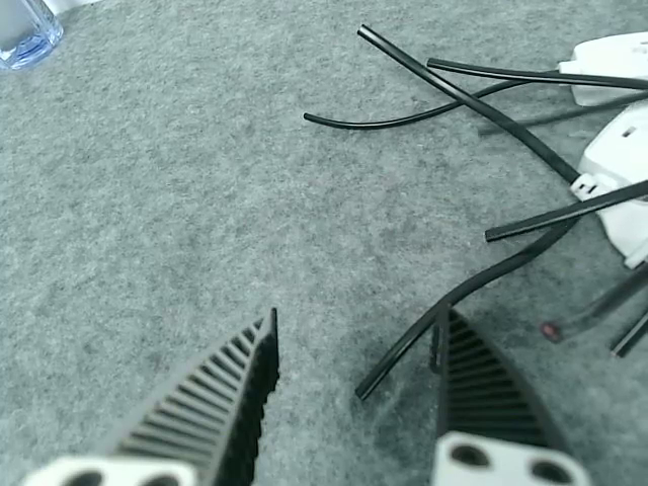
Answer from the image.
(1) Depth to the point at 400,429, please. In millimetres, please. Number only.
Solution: 168
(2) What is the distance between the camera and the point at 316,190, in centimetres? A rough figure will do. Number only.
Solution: 23
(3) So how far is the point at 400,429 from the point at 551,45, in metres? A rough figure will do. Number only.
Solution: 0.22
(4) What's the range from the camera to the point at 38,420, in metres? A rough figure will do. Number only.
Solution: 0.20
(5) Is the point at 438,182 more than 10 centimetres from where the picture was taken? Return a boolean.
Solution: True
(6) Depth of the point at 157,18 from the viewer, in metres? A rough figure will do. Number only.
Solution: 0.36
